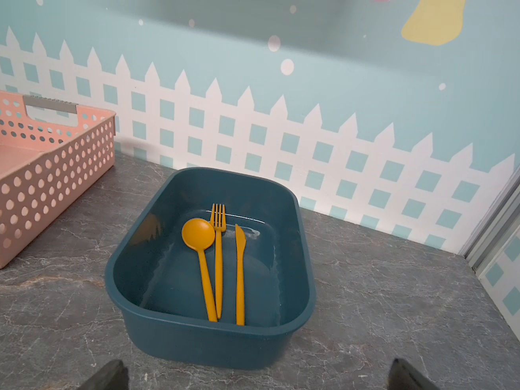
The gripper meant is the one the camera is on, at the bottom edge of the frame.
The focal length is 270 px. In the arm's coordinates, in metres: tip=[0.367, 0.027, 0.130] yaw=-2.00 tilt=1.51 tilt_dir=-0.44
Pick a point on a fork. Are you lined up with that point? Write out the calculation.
Fork: pixel (217, 210)
Spot straight below the gripper: below the picture
Offset right in the picture ≈ -0.038 m
Offset up in the picture ≈ 0.293 m
Picture right, in the arm's axes = (cos(yaw), sin(yaw)) = (cos(-2.00), sin(-2.00)) = (-0.416, -0.909)
Picture up, in the arm's axes = (-sin(yaw), cos(yaw)) = (0.909, -0.416)
Move = offset right × picture right + offset up × picture up = -0.038 × (-0.416, -0.909) + 0.293 × (0.909, -0.416) = (0.282, -0.087) m
New position = tip + move = (0.367, 0.027) + (0.282, -0.087) = (0.649, -0.060) m
Distance to move = √(0.282² + (-0.087)²) = 0.295 m
Lined up (within 0.02 m)? 0.295 ≥ 0.02, so no
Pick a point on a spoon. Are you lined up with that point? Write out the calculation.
Spoon: pixel (199, 234)
Spot straight below the gripper: below the picture
Offset right in the picture ≈ -0.053 m
Offset up in the picture ≈ 0.226 m
Picture right, in the arm's axes = (cos(yaw), sin(yaw)) = (cos(-2.00), sin(-2.00)) = (-0.416, -0.909)
Picture up, in the arm's axes = (-sin(yaw), cos(yaw)) = (0.909, -0.416)
Move = offset right × picture right + offset up × picture up = -0.053 × (-0.416, -0.909) + 0.226 × (0.909, -0.416) = (0.227, -0.046) m
New position = tip + move = (0.367, 0.027) + (0.227, -0.046) = (0.594, -0.019) m
Distance to move = √(0.227² + (-0.046)²) = 0.232 m
Lined up (within 0.02 m)? 0.232 ≥ 0.02, so no
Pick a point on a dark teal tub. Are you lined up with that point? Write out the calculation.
Dark teal tub: pixel (154, 289)
Spot straight below the gripper: below the picture
Offset right in the picture ≈ -0.083 m
Offset up in the picture ≈ 0.148 m
Picture right, in the arm's axes = (cos(yaw), sin(yaw)) = (cos(-2.00), sin(-2.00)) = (-0.416, -0.909)
Picture up, in the arm's axes = (-sin(yaw), cos(yaw)) = (0.909, -0.416)
Move = offset right × picture right + offset up × picture up = -0.083 × (-0.416, -0.909) + 0.148 × (0.909, -0.416) = (0.169, 0.014) m
New position = tip + move = (0.367, 0.027) + (0.169, 0.014) = (0.536, 0.041) m
Distance to move = √(0.169² + 0.014²) = 0.170 m
Lined up (within 0.02 m)? 0.170 ≥ 0.02, so no
